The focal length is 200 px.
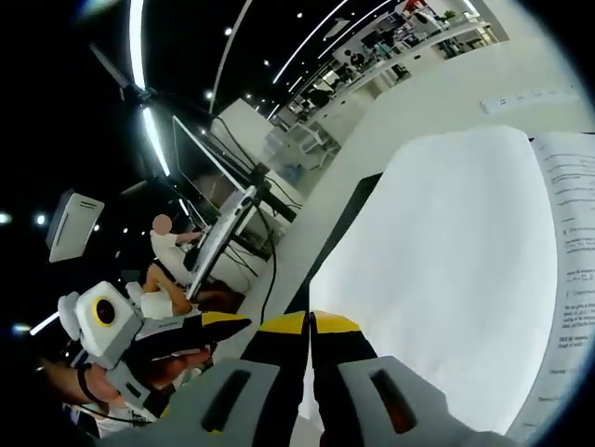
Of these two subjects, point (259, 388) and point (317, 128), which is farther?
point (317, 128)

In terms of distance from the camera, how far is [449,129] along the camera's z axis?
0.22 m

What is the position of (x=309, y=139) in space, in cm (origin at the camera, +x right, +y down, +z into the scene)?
(6.7, -140.2, 288.8)

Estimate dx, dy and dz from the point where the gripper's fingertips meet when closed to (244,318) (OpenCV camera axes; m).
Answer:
(-0.061, 0.023, 0.039)

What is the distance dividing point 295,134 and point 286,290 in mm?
3147

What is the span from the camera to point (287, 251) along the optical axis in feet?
1.31

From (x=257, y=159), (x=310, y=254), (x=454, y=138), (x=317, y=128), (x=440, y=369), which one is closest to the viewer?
(x=440, y=369)

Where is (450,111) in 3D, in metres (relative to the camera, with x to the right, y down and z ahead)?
(0.272, -0.218, 0.242)

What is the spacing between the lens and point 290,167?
3.85 meters

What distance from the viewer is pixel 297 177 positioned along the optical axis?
3.77 m

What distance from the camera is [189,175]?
542mm

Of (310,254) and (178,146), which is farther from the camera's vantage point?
(178,146)

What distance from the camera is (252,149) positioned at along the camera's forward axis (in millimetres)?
3900

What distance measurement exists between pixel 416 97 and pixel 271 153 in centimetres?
387.7

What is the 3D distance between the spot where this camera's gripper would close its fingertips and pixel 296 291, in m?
0.16

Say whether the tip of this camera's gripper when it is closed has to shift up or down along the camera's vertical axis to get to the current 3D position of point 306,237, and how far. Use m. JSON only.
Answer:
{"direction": "up", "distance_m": 0.043}

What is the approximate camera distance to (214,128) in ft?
12.56

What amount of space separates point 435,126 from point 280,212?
0.47m

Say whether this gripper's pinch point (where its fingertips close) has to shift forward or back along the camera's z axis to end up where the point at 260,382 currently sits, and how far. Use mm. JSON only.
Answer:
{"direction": "back", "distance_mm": 77}

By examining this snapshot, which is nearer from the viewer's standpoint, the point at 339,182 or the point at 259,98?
the point at 339,182

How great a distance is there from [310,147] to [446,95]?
2927 mm

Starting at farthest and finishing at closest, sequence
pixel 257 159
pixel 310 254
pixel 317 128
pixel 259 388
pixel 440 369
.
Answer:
pixel 257 159 > pixel 317 128 > pixel 310 254 > pixel 440 369 > pixel 259 388

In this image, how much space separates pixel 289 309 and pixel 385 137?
16.01 inches

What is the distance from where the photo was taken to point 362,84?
79.14 inches

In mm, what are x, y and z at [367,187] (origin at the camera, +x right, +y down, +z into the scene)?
(107, -69, 318)

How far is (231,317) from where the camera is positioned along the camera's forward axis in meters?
0.16

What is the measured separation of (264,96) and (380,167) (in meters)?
5.06
